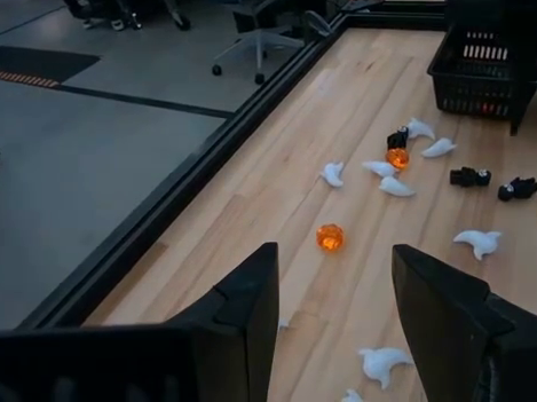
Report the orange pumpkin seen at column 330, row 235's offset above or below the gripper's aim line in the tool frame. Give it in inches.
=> 3.1 in down.
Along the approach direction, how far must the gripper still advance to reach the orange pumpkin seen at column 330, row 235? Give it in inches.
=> Approximately 7.2 in.
